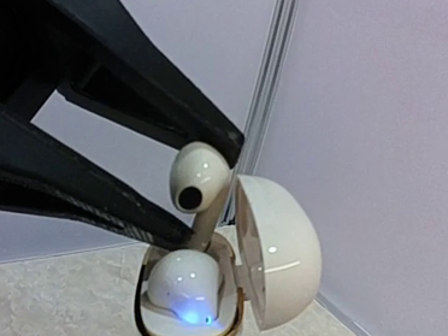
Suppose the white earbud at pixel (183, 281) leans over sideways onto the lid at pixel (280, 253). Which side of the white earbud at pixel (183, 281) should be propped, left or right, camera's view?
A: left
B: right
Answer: B: right
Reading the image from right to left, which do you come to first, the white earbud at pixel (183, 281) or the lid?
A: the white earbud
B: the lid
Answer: B: the lid
